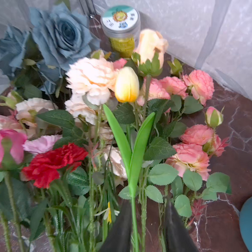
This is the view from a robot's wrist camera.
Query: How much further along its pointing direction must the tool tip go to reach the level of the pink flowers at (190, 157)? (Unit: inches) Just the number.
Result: 4.4
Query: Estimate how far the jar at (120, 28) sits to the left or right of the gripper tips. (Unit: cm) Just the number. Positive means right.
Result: -5.6
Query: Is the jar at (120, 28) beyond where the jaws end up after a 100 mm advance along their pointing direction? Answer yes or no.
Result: Yes
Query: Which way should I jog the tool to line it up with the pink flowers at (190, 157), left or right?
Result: right
